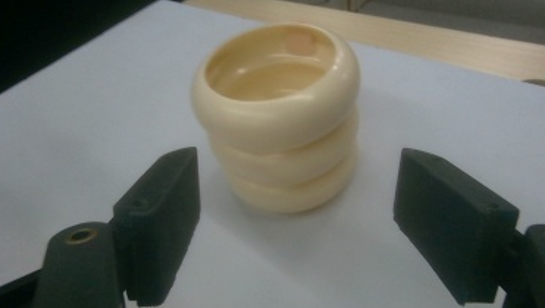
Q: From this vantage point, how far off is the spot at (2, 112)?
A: Approximately 39.6 cm.
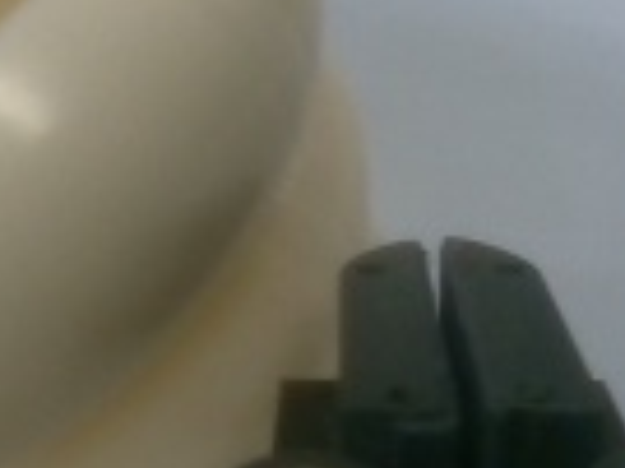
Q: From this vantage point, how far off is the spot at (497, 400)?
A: Approximately 7.6 cm.
